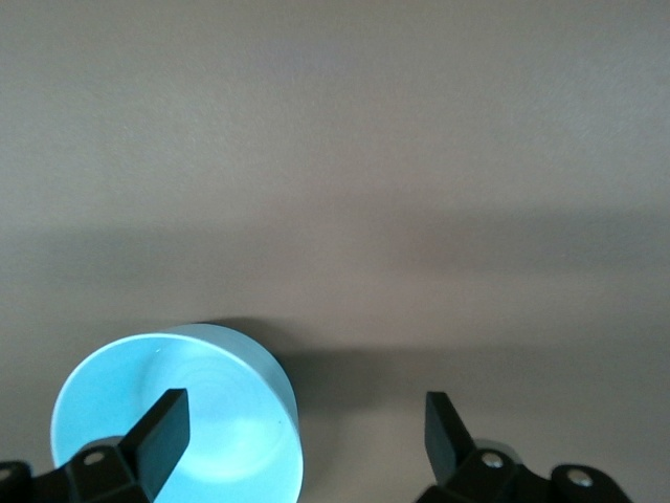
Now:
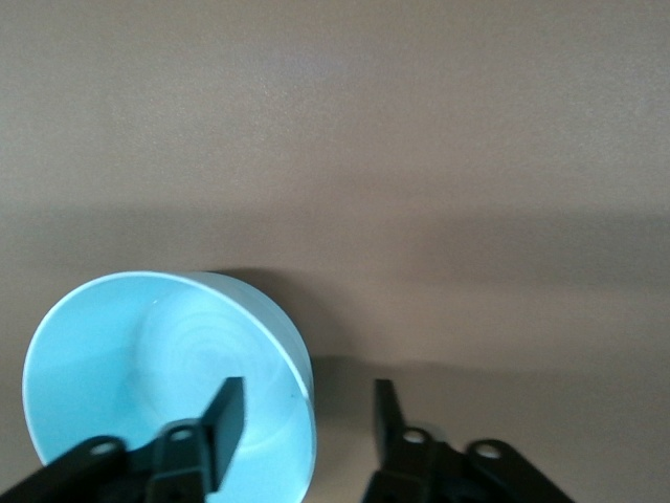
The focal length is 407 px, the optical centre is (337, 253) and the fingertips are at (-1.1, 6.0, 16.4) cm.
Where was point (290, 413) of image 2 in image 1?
[279, 436]
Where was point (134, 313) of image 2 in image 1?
[140, 362]
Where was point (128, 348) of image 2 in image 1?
[137, 390]
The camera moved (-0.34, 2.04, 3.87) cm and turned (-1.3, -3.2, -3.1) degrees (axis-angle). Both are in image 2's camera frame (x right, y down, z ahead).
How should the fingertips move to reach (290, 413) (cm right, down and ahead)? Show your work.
Same point in image 1: (279, 436)
Lens distortion: small
Corrected for the turn = (279, 436) rotated by (1.3, 3.2, 3.1) degrees = (293, 421)
Shift in y = 421 - 413 = 8 px, too small to triangulate
Depth ≈ 18.4 cm
Right of the camera = (x - centre x) · depth / focal length = (290 - 337) · 18.4 / 407 = -2.1 cm
Down from the camera = (y - centre y) · depth / focal length = (413 - 253) · 18.4 / 407 = 7.2 cm
Offset = (right, down, depth) - fingertips = (-2.1, 7.2, 18.4) - (-1.1, 6.0, 16.4) = (-1.0, 1.2, 2.0) cm
Between the fingers? no
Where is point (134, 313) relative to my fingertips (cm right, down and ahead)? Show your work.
Same point in image 1: (140, 362)
Lens distortion: small
Corrected for the turn = (140, 362) rotated by (1.3, 3.2, 3.1) degrees = (163, 340)
Shift in x = 163 - 134 = 29 px
Pixels from centre = 163 - 337 = -174 px
Depth = (focal length · move right - pixels from centre · move ahead) / shift = (407 · (-0.34) - (-174) · 3.87) / 29 = (-138.38 - (-673.38)) / 29 = 535 / 29 = 18.4 cm
Right of the camera ≈ -9.3 cm
Down from the camera ≈ 2.8 cm
Offset = (right, down, depth) - fingertips = (-9.3, 2.8, 18.4) - (-1.1, 6.0, 16.4) = (-8.2, -3.2, 2.0) cm
Between the fingers? no
